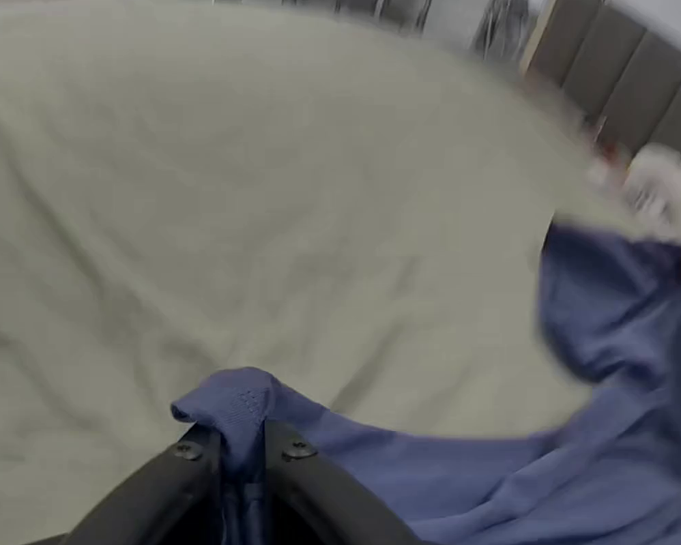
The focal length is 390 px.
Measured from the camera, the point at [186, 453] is 0.081 m away.
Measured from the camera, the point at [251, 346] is 0.210 m away.
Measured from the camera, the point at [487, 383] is 0.258 m away.
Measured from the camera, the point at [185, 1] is 0.634 m away.
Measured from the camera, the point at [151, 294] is 0.205 m away.
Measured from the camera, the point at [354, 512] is 0.068 m away.
